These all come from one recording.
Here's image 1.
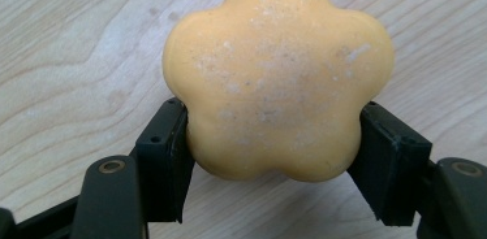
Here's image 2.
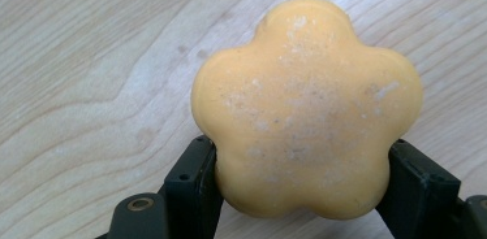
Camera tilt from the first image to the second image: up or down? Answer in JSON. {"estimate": "up"}
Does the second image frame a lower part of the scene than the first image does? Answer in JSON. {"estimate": "no"}
